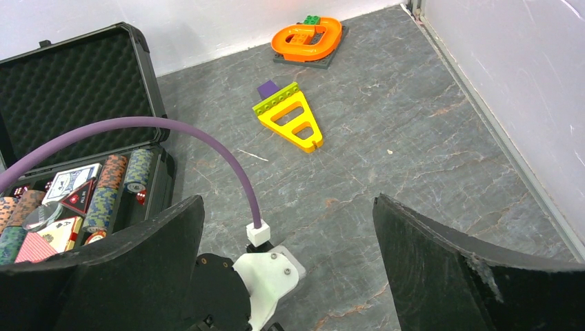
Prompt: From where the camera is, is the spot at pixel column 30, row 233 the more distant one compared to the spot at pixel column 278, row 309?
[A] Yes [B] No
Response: A

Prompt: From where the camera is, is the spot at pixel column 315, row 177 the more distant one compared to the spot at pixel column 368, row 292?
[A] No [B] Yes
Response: B

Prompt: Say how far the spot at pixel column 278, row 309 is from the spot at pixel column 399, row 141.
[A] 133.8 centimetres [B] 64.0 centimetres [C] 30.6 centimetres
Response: C

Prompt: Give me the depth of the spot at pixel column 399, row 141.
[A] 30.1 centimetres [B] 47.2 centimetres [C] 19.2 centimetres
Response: B

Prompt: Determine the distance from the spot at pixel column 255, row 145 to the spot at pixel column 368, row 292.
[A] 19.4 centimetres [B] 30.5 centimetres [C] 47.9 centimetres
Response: B

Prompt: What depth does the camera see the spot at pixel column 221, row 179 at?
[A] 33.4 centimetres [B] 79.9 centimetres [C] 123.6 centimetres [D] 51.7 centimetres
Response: D

